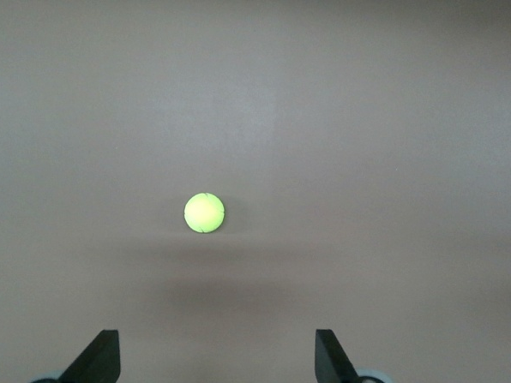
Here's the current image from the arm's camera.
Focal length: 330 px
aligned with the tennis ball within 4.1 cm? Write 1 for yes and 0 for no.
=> 0
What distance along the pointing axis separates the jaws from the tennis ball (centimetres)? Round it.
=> 38 cm.
